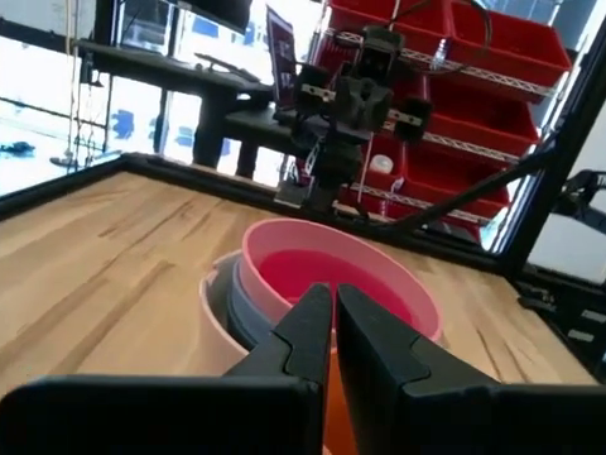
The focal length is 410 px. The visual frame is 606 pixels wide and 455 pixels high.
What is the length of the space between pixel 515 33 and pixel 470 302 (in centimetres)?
205.0

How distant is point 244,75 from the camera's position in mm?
1206

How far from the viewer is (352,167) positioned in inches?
27.72

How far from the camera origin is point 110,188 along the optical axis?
643 millimetres

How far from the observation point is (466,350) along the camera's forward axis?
477mm

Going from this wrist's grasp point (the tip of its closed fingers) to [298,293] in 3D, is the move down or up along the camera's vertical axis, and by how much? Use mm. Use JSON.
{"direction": "down", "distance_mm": 36}

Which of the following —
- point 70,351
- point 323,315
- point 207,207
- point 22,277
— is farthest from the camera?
point 207,207

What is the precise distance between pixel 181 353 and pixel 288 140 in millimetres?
766

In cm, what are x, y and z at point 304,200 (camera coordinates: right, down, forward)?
(0.3, -5.0, 75.8)

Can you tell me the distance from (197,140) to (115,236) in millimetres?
604

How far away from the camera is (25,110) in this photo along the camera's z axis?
10.892ft

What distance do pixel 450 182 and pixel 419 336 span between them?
2323 millimetres

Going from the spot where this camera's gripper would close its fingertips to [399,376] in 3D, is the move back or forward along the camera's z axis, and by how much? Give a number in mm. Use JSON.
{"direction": "back", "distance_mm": 49}

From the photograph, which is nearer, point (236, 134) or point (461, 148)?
point (236, 134)

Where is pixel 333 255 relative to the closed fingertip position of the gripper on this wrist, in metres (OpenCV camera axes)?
(0.019, 0.004, 0.245)

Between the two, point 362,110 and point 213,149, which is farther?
point 213,149

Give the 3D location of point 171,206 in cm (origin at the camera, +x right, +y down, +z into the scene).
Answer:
(-20.9, -3.3, 64.2)

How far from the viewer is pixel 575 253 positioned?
9.786 ft

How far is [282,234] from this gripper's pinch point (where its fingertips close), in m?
0.222

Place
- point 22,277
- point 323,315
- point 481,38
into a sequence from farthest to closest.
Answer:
point 481,38, point 22,277, point 323,315

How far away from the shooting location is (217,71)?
1133 millimetres

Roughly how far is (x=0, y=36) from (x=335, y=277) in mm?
3936

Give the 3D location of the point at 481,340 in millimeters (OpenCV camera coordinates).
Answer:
(223, 141, 512)

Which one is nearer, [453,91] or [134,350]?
[134,350]

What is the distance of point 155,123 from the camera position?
342.0 centimetres

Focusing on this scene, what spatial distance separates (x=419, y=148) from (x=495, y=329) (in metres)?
1.824

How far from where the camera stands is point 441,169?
7.474ft
